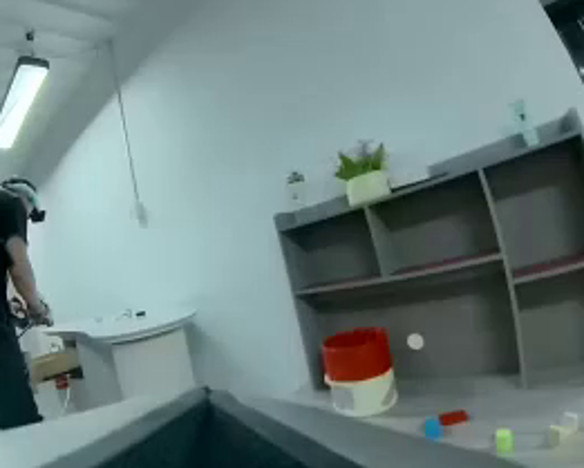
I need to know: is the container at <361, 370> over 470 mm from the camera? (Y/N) Y
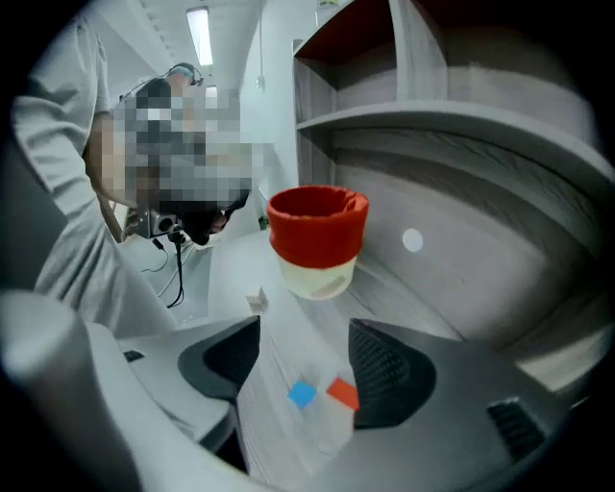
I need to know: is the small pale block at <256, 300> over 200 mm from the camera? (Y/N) Y
